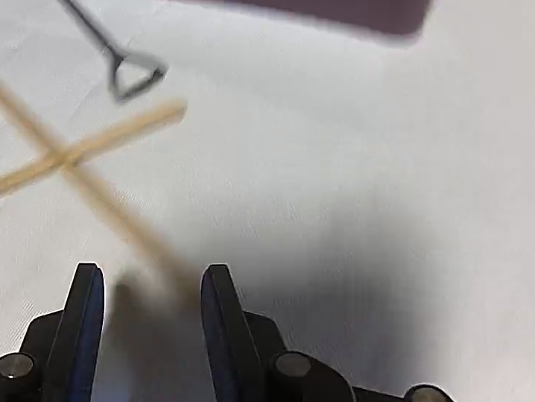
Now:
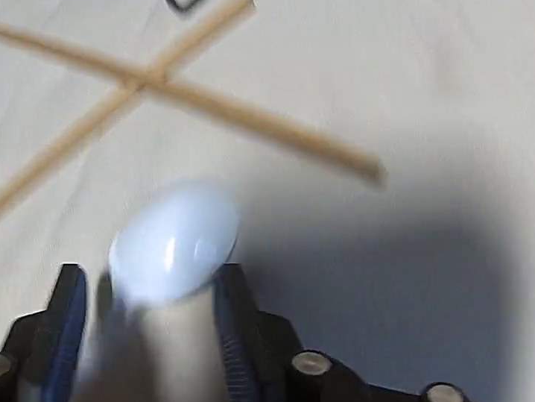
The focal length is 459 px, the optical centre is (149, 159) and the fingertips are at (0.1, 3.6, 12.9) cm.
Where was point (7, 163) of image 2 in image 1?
out of view
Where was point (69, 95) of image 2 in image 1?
out of view
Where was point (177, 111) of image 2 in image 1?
[79, 199]
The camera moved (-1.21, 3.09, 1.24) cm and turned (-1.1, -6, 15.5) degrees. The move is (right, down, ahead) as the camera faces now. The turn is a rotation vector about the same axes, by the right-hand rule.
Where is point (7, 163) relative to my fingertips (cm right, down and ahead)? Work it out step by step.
Same point in image 1: out of view, so can't triangulate
Estimated depth ≈ 17.7 cm
Right of the camera ≈ -5.7 cm
Down from the camera ≈ 0.2 cm
From the fingertips = (right, down, depth) - fingertips = (-5.7, 0.2, 17.7) - (0.1, 3.6, 12.9) = (-5.8, -3.4, 4.8) cm
Would closing now pinch that exact spot? no
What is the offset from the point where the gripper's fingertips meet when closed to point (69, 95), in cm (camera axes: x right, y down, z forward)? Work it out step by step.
Same point in image 1: out of view, so can't triangulate
Estimated depth ≈ 17.7 cm
Right of the camera = (x - centre x) · depth / focal length = (69 - 149) · 17.7 / 459 = -3.1 cm
Down from the camera = (y - centre y) · depth / focal length = (95 - 159) · 17.7 / 459 = -2.5 cm
From the fingertips = (right, down, depth) - fingertips = (-3.1, -2.5, 17.7) - (0.1, 3.6, 12.9) = (-3.2, -6.1, 4.8) cm
Would closing now pinch that exact spot? no
